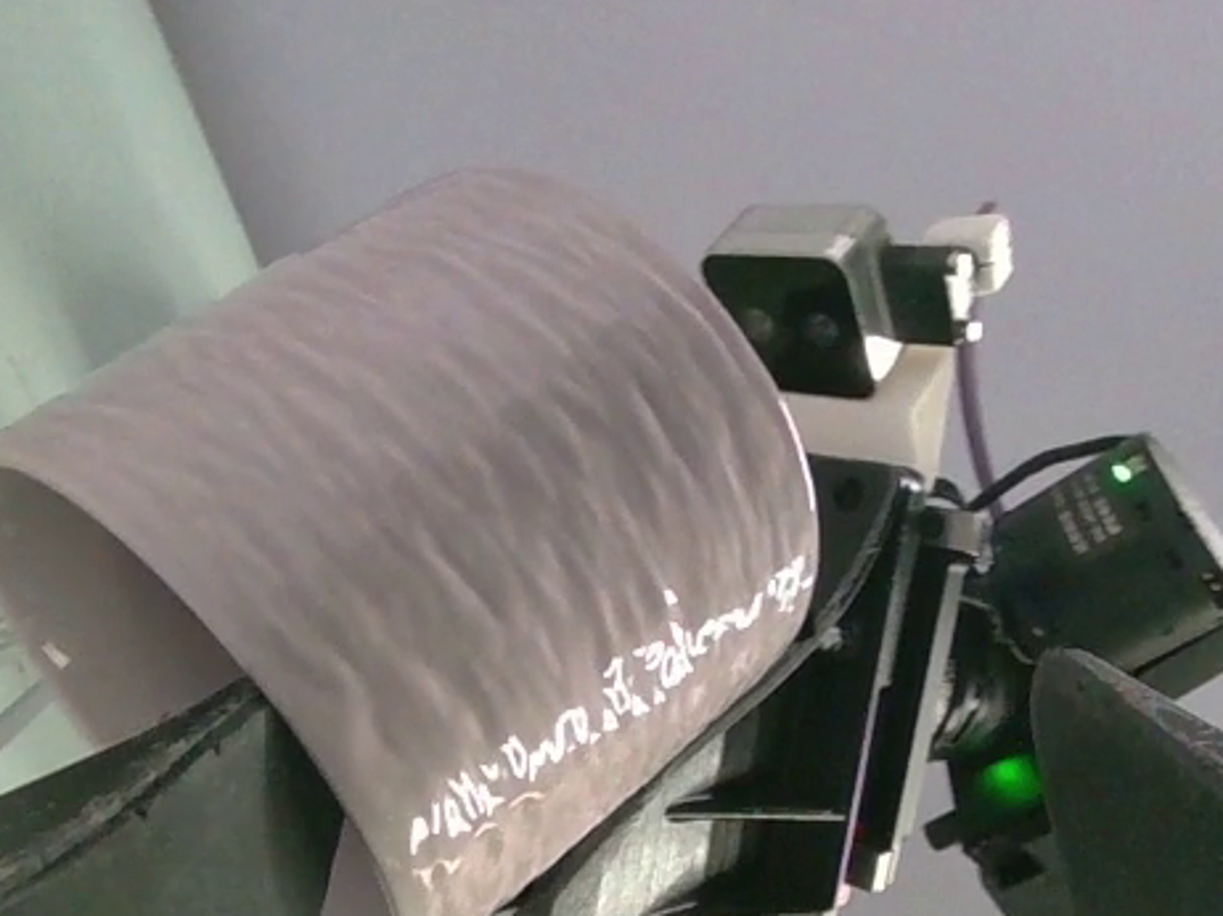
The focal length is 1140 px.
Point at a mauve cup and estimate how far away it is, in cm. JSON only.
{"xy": [419, 499], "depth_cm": 13.0}
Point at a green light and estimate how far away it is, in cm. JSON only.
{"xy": [996, 782], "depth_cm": 34.0}
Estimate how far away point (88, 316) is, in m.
0.59
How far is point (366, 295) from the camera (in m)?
0.14
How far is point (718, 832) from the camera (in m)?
0.23
